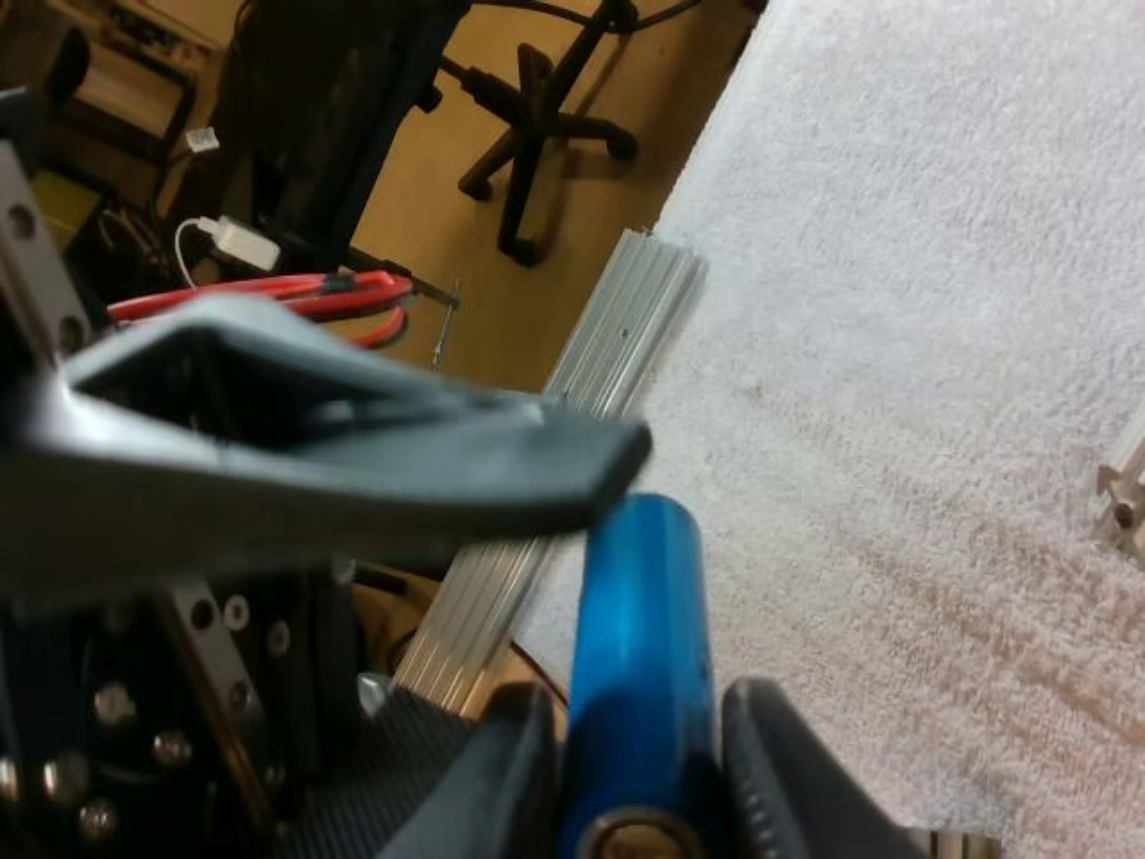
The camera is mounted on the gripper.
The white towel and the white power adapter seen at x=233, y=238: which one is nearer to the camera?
white towel
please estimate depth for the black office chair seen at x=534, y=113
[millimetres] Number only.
2262
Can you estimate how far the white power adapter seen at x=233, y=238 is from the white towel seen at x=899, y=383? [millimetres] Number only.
712
